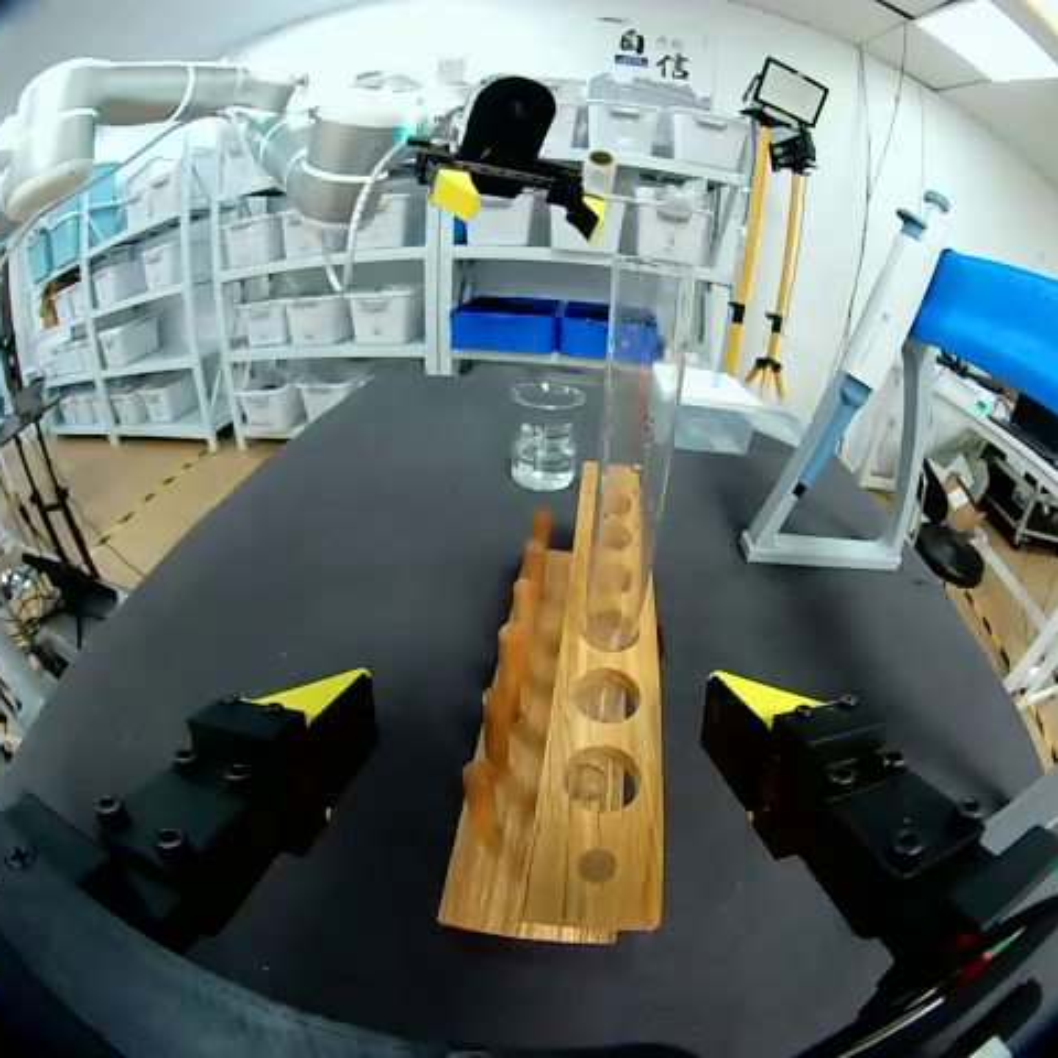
The camera sees the test tube at (649, 336) at a depth of 0.105 metres.
The test tube at (649, 336) has a width of 0.019 metres.
